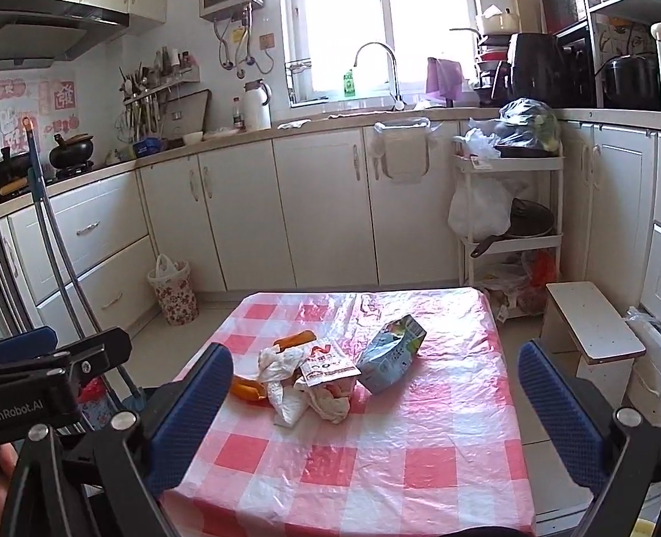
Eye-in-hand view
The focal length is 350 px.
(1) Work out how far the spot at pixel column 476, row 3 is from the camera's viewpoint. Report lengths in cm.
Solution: About 137.3 centimeters.
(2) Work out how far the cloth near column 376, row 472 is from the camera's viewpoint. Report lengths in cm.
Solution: About 33.2 centimeters.
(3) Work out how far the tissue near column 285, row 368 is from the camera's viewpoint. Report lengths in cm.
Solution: About 48.8 centimeters.
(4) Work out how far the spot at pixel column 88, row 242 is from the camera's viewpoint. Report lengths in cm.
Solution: About 123.8 centimeters.
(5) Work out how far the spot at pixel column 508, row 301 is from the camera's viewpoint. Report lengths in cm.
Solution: About 116.8 centimeters.
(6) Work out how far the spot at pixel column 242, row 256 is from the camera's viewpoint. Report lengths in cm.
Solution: About 161.2 centimeters.
